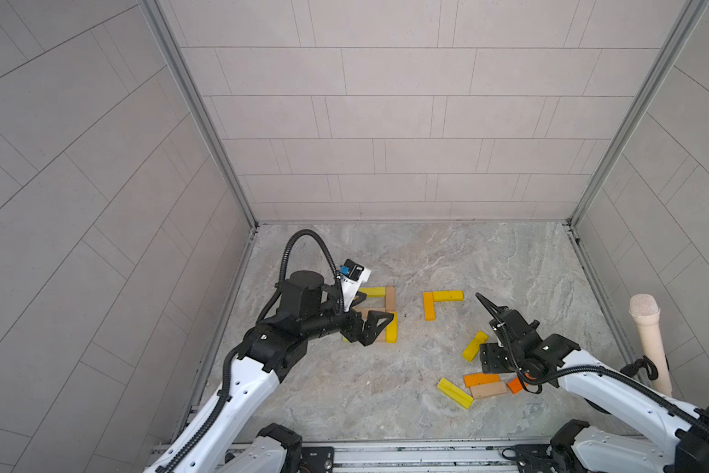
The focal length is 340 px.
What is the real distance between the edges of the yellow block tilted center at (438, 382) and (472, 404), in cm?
9.3
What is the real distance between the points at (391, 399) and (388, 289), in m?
0.316
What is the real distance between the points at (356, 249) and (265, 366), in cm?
68.6
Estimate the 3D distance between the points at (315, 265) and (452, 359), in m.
0.519
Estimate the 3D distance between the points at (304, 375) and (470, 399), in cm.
42.5
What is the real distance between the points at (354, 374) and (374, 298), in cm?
23.0
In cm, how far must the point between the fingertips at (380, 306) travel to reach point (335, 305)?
11.7
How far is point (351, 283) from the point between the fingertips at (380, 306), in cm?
12.2
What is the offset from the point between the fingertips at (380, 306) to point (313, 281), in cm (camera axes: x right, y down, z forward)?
-10.1, -6.9, -16.0
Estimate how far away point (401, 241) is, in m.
1.175
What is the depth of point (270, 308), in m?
0.569
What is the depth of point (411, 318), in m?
0.989
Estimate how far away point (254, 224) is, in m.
1.226
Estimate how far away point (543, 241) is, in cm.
118.4
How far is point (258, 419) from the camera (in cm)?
81.2
